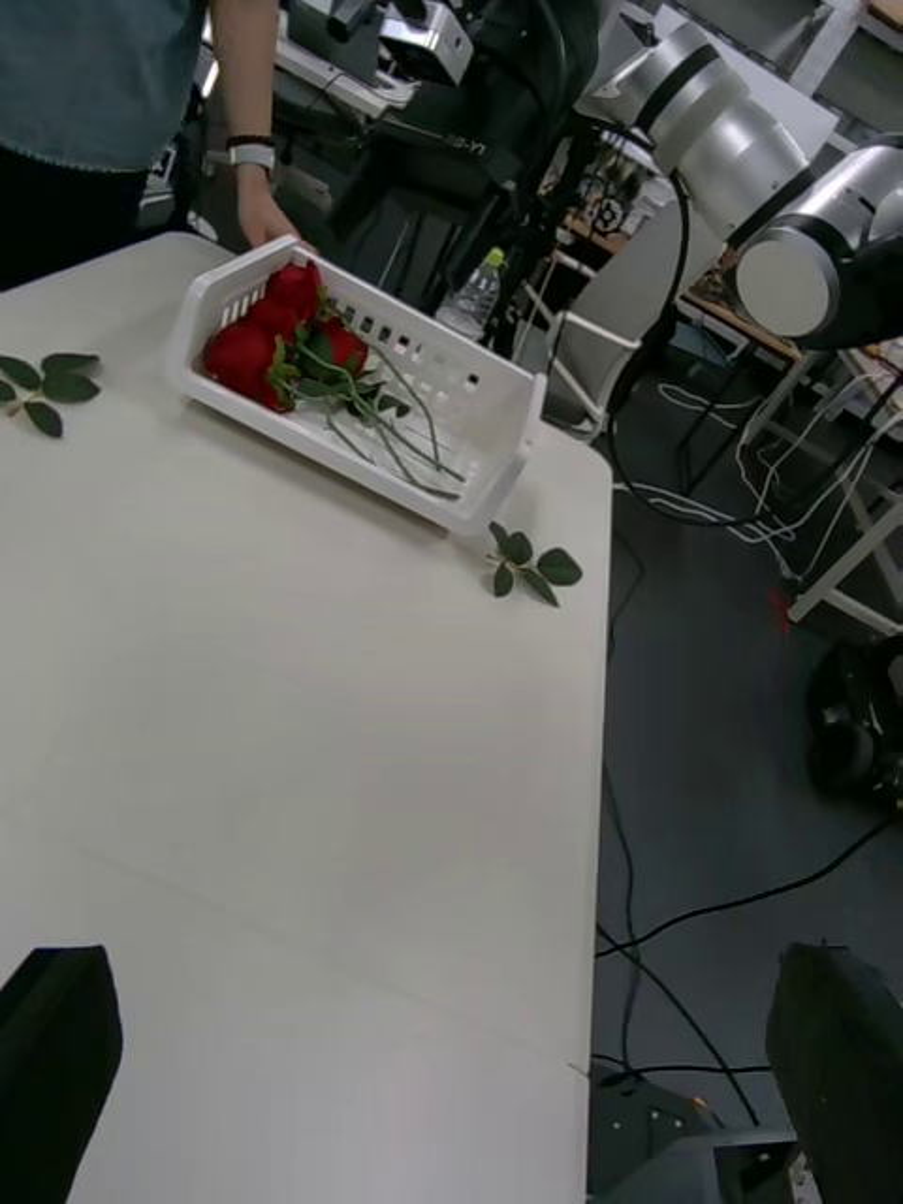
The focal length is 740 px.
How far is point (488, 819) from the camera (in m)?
0.556
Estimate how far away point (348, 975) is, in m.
0.431
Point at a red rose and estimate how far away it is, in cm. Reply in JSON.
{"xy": [301, 290], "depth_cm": 83.8}
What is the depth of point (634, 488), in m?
3.023
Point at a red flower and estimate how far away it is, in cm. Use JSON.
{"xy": [347, 348], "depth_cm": 86.1}
